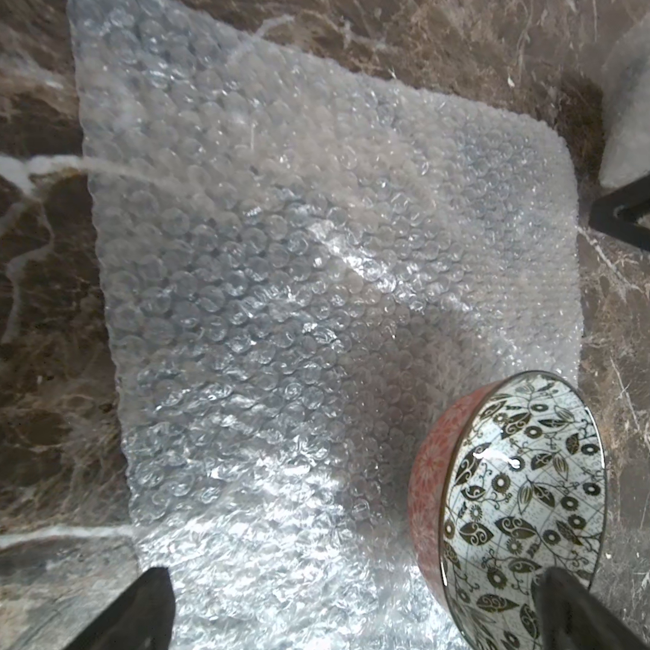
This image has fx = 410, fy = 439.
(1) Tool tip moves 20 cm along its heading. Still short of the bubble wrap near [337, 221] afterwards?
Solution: no
